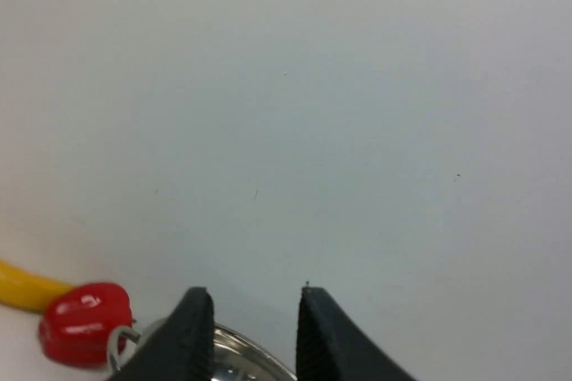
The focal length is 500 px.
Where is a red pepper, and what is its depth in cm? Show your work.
Pixel: (84, 314)
Endpoints: (39, 324), (131, 324)
Apparent span = 131 - 39 = 92 px
Real span ≈ 8.6 cm
Depth = focal length · real span / apparent span = 500 · 8.6 / 92 = 46.7 cm
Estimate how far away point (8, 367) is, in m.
0.441
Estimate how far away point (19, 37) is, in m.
0.488
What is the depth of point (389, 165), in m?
0.606
